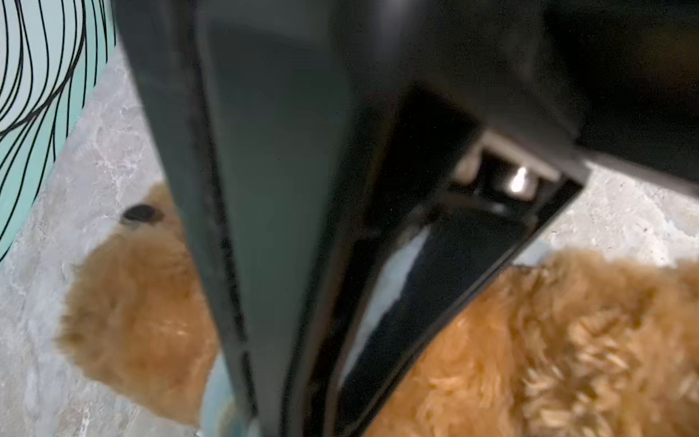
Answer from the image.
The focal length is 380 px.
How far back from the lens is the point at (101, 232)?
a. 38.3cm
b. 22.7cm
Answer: a
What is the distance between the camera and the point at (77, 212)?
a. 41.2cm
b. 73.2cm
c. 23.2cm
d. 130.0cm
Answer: a
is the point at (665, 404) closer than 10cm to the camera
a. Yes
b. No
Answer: a
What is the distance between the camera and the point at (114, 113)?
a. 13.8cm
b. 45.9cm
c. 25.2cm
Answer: b
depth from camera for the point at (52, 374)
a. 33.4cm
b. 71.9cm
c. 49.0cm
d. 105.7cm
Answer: a
